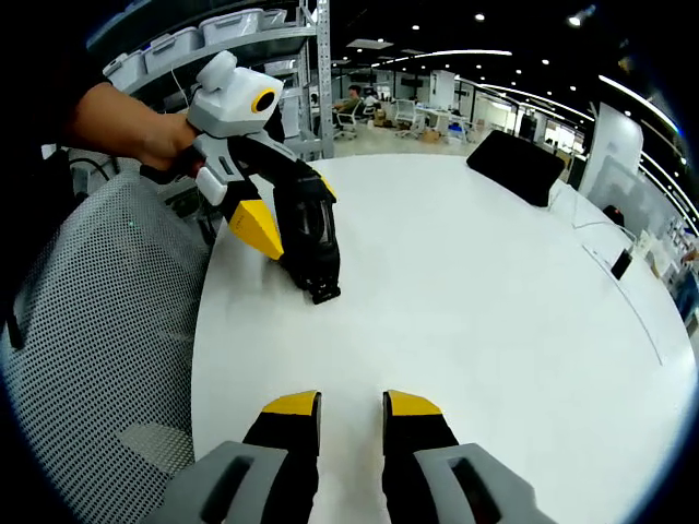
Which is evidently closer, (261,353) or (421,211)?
(261,353)

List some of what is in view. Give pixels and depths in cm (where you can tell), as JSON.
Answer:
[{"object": "tape measure", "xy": [307, 234], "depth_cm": 18.2}, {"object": "grey mesh chair", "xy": [97, 326]}]

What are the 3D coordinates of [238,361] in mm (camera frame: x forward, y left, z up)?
(152, 86, -64)

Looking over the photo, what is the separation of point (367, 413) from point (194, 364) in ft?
0.46

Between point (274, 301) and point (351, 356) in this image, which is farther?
point (274, 301)

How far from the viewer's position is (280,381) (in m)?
0.14

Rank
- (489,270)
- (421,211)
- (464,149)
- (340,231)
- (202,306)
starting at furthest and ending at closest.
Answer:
1. (464,149)
2. (421,211)
3. (340,231)
4. (489,270)
5. (202,306)

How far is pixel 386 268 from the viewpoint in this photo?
222 millimetres

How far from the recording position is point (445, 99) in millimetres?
3602

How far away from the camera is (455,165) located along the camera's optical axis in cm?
48.2

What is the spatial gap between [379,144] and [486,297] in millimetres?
3382

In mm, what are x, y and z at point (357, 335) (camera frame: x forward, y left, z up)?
(170, -4, -44)

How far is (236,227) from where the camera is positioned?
0.548ft

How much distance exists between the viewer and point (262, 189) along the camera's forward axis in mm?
395

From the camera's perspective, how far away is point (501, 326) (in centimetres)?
16.8

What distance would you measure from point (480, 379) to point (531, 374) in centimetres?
5.2

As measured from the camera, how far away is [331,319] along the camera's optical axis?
181 millimetres

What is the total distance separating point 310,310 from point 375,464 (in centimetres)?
12.8
